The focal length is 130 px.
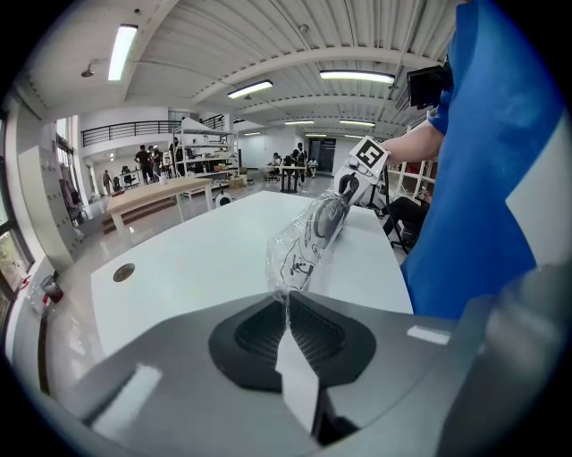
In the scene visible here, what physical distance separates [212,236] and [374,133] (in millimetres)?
8108

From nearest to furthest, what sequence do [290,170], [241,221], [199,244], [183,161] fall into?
[199,244]
[241,221]
[183,161]
[290,170]

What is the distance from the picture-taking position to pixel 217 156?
3.693 metres

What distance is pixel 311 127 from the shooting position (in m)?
5.344

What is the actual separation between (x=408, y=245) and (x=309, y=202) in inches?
82.06

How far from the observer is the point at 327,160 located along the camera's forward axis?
5892mm

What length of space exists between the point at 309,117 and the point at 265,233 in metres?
6.532

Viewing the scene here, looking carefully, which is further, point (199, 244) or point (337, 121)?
point (337, 121)

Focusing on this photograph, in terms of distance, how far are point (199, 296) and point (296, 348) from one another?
16.1 centimetres

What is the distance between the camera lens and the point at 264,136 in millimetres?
5425

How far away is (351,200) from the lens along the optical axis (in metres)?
0.366

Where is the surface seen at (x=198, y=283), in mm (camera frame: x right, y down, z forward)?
(-148, 100, 202)

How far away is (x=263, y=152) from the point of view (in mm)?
5754

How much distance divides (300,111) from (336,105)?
1433mm

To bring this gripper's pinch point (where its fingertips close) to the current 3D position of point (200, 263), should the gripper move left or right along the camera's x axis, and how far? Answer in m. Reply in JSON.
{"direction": "left", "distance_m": 0.178}

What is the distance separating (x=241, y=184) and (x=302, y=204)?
4.406 meters

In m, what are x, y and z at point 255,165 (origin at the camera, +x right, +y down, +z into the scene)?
(-1.397, -2.953, 6.130)

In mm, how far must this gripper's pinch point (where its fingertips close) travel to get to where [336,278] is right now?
157

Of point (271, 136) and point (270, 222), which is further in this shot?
point (271, 136)

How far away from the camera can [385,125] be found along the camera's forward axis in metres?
3.962

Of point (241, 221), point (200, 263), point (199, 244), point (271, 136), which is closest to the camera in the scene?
point (200, 263)

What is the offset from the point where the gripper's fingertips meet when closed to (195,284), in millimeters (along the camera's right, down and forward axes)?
(-162, 48, 89)

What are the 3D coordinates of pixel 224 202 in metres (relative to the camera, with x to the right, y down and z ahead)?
(-1.004, -0.411, 2.160)

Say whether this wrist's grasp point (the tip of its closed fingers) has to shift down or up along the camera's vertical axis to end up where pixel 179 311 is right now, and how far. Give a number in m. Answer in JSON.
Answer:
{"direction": "down", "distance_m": 0.073}

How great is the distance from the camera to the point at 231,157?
4147 mm

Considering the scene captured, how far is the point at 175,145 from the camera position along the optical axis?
2.787 m
